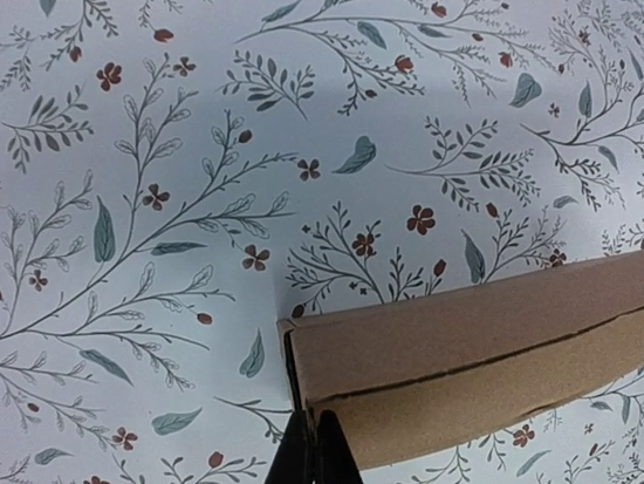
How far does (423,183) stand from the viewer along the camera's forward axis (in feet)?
0.720

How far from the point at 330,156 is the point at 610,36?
278mm

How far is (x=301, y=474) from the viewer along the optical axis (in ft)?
0.223

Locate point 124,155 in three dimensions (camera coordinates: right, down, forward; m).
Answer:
(-0.107, -0.046, 0.195)

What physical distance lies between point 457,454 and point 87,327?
23.5cm

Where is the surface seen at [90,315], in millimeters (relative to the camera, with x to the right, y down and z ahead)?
(-126, 42, 192)

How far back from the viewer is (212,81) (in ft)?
0.665

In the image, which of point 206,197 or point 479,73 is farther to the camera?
point 479,73

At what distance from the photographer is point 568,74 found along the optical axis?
23.9cm

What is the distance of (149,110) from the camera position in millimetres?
197

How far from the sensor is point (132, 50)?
0.642 feet

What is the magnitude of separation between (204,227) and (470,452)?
8.47 inches

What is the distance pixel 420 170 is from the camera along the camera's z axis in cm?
21.9

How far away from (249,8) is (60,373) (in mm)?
241

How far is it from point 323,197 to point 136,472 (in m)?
0.197

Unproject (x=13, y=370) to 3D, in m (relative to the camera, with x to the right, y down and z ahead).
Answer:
(-0.185, 0.081, 0.183)

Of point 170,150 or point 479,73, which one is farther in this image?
point 479,73

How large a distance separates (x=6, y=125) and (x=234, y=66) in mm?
148

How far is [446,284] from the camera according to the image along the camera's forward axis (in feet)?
0.725

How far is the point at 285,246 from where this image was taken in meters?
0.208

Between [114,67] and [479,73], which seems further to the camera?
[479,73]
